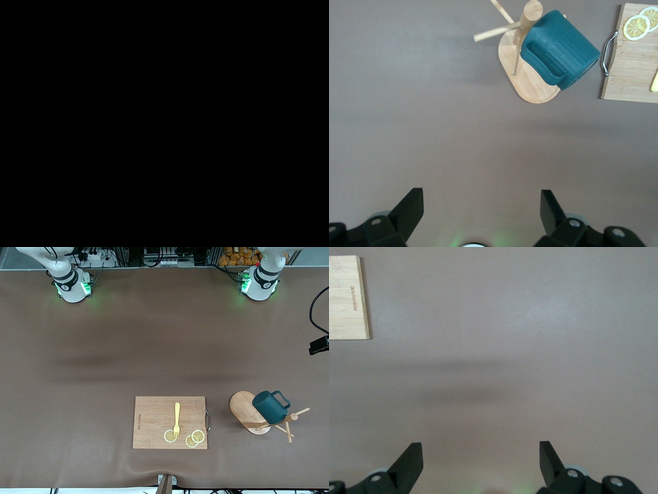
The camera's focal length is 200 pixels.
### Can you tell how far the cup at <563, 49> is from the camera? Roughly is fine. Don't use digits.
two hundred eighty-two millimetres

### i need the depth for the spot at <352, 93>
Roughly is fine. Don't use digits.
five hundred eighty-four millimetres

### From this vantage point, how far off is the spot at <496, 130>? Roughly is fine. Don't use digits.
six hundred two millimetres

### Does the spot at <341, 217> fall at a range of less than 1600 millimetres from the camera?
yep

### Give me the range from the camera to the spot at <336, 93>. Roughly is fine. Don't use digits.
five hundred eighty-five millimetres

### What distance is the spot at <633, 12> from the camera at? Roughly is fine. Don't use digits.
four hundred ninety-three millimetres

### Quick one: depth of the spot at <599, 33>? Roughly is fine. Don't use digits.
five hundred twenty-three millimetres

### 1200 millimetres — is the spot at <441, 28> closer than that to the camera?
yep

